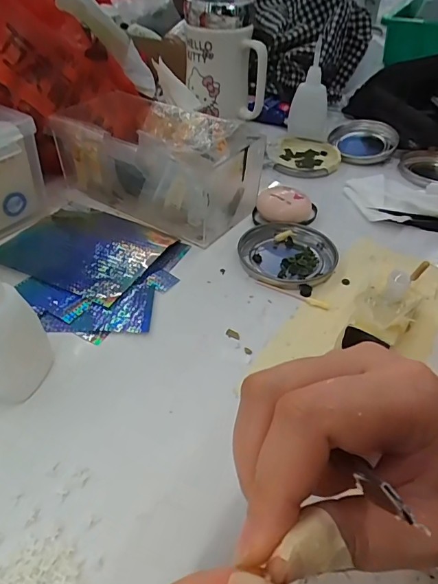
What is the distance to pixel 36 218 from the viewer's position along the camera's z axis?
15.75 inches

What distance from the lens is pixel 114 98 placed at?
0.449m

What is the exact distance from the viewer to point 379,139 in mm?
539

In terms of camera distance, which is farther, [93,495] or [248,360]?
[248,360]

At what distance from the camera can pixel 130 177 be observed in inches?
15.05

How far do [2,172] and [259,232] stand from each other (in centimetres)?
21.3

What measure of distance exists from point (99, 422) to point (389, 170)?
41.1cm

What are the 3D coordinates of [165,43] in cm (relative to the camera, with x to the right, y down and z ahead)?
(-7.0, -32.1, 57.5)

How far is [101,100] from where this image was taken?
0.439m

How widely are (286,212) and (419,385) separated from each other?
0.903 feet

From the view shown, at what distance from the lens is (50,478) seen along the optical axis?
0.738 ft

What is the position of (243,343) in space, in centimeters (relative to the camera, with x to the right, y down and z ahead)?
(1.6, 3.4, 29.7)

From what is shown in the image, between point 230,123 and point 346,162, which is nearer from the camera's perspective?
point 230,123

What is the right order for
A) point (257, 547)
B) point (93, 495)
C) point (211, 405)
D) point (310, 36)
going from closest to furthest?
point (257, 547)
point (93, 495)
point (211, 405)
point (310, 36)

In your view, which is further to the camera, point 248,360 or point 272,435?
point 248,360

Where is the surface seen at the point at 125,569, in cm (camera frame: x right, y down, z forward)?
(-4.1, 12.3, 19.6)

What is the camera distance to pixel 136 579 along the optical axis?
7.63 inches

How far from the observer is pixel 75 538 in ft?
0.670

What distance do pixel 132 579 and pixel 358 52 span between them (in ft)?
2.317

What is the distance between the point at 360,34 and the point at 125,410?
0.641 metres

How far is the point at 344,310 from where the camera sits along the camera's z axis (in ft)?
1.064

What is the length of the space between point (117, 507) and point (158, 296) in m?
0.153

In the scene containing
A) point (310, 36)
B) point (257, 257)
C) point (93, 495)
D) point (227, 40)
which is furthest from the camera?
point (310, 36)
